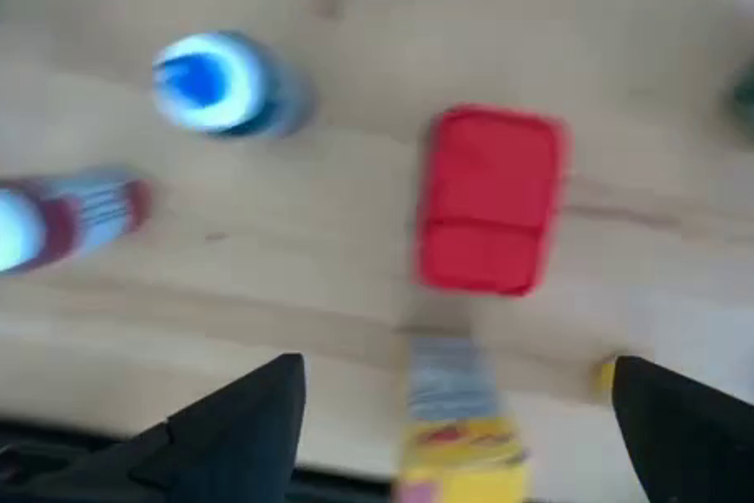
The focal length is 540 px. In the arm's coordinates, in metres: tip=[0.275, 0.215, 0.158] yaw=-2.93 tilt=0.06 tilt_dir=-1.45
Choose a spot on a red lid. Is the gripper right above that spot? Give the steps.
Red lid: pixel (495, 161)
Where the gripper would land: (442, 267)
Error right in the picture ≈ 0.018 m
Error up in the picture ≈ 0.038 m
Picture right, in the arm's axes = (cos(yaw), sin(yaw)) = (cos(-2.93), sin(-2.93)) = (-0.978, -0.210)
Picture up, in the arm's axes = (-sin(yaw), cos(yaw)) = (0.210, -0.978)
Move = error right · picture right + error up · picture up = 0.018 · (-0.978, -0.210) + 0.038 · (0.210, -0.978) = (-0.010, -0.041) m
Goal = tip + move = (0.275, 0.215) + (-0.010, -0.041) = (0.265, 0.174) m
Length of the move = √((-0.010)² + (-0.041)²) = 0.042 m
Lined up (within 0.02 m)? 0.042 ≥ 0.02, so no
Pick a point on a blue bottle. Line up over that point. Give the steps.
Blue bottle: pixel (230, 91)
Where the gripper would land: (442, 267)
Error right in the picture ≈ -0.066 m
Error up in the picture ≈ 0.059 m
Picture right, in the arm's axes = (cos(yaw), sin(yaw)) = (cos(-2.93), sin(-2.93)) = (-0.978, -0.210)
Picture up, in the arm's axes = (-sin(yaw), cos(yaw)) = (0.210, -0.978)
Move = error right · picture right + error up · picture up = -0.066 · (-0.978, -0.210) + 0.059 · (0.210, -0.978) = (0.077, -0.044) m
Goal = tip + move = (0.275, 0.215) + (0.077, -0.044) = (0.352, 0.171) m
Length of the move = √(0.077² + (-0.044)²) = 0.089 m
Already lined up (within 0.02 m)? 0.089 ≥ 0.02, so no
